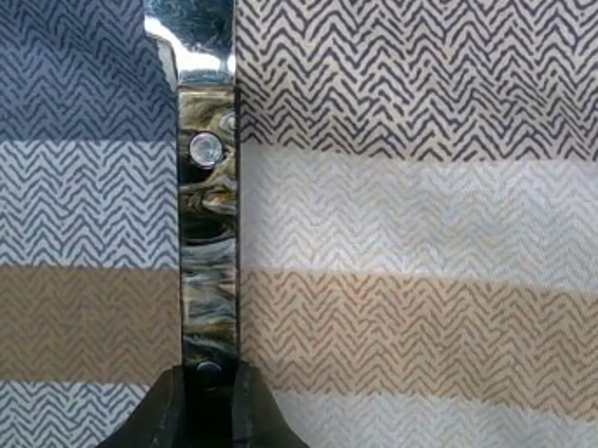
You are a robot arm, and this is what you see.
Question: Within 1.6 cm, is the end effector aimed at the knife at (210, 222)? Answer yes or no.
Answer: No.

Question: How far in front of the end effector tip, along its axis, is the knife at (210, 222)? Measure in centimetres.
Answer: The axial distance from the jaws to the knife at (210, 222) is 1.4 cm.

